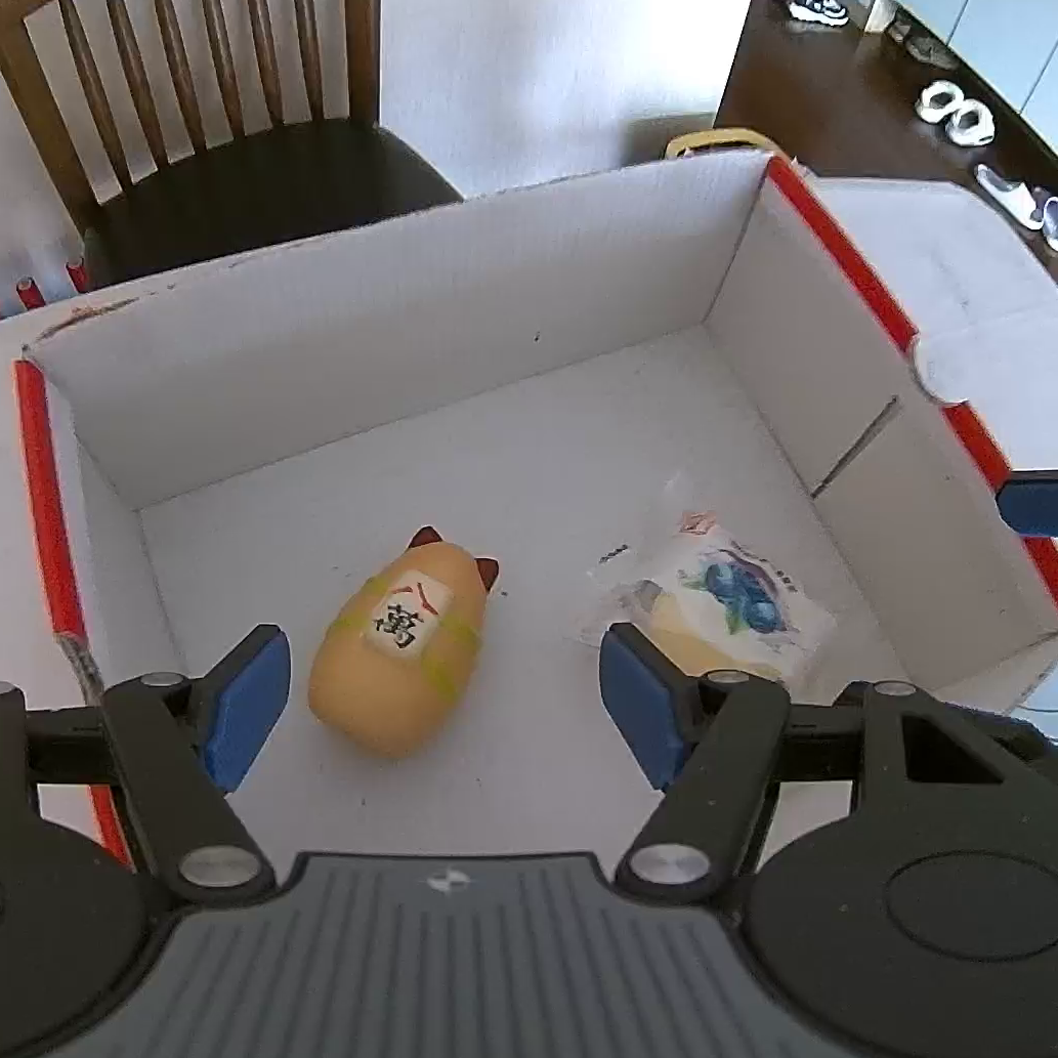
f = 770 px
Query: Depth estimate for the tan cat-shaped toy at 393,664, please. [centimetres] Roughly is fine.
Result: 22 cm from the camera.
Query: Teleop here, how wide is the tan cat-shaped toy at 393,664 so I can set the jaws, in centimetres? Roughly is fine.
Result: Best guess: 5 cm.
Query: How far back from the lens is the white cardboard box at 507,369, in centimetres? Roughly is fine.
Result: 31 cm.
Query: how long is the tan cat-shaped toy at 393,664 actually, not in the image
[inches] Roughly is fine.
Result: 3 in.
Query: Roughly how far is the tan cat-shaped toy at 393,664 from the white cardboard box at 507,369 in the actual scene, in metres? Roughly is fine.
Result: 0.14 m
